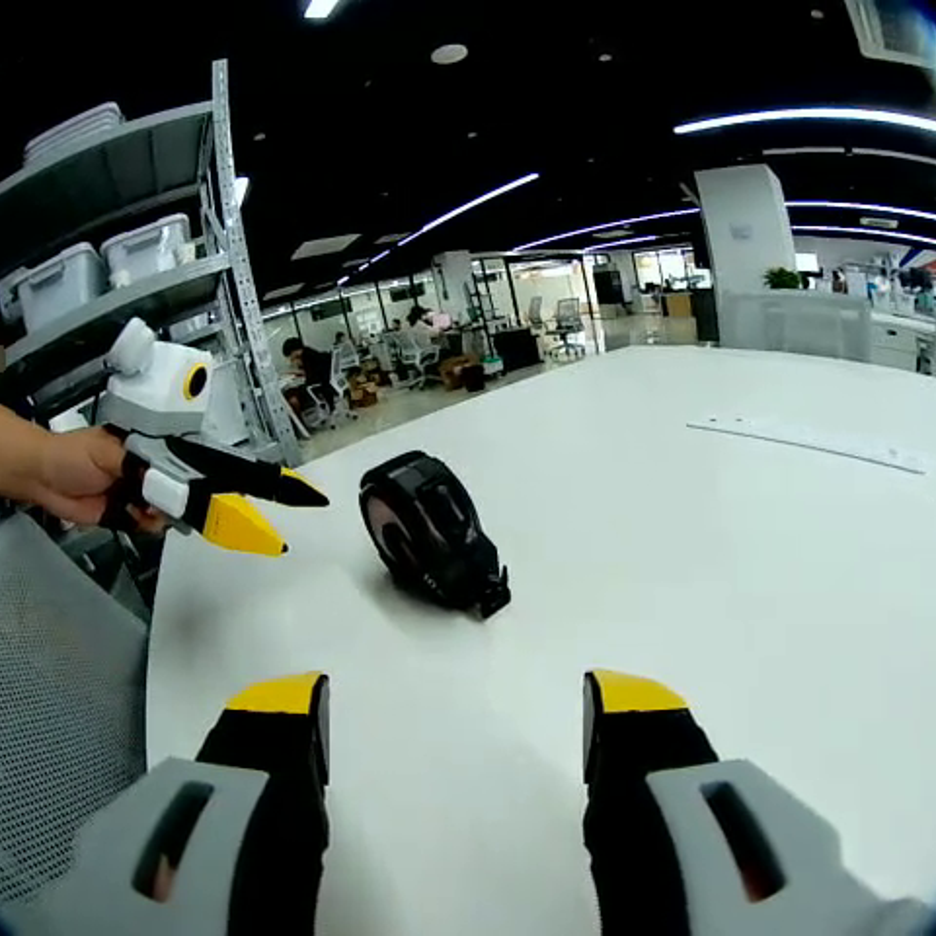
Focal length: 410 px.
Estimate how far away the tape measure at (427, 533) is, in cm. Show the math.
True size ~ 10.0 cm
Edges: (390, 459), (466, 610)
Size in pixels = sqrt((466 - 390)**2 + (610 - 459)**2) = 169 px
Distance = focal length * true size / size in pixels = 410 * 10.0 / 169 = 24.3 cm
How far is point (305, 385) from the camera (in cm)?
419.8
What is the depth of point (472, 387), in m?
4.453
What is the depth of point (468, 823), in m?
0.116
